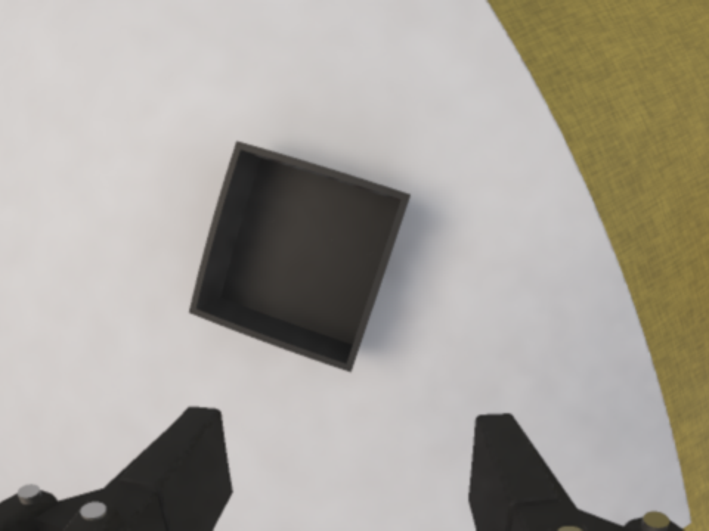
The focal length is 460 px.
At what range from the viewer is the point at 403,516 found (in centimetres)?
27.8

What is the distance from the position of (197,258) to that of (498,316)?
0.605ft

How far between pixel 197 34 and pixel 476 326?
0.25 metres

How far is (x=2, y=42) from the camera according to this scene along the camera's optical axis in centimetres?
27.5

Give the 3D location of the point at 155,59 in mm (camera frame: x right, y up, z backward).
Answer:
(-132, 134, -263)

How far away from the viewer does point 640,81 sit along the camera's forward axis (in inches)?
33.89

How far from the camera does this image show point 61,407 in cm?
29.9

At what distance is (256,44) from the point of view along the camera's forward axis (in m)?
0.26

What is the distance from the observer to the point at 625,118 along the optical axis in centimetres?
87.6

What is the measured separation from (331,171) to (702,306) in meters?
1.10

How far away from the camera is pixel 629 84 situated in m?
0.86

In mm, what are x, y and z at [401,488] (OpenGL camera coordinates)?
(29, -146, -276)

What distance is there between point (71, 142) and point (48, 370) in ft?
0.56

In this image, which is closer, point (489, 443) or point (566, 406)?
point (489, 443)

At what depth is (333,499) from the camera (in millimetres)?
282

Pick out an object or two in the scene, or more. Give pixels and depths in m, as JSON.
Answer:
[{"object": "tray", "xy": [297, 254], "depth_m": 0.263}]

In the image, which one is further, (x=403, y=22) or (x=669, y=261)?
(x=669, y=261)
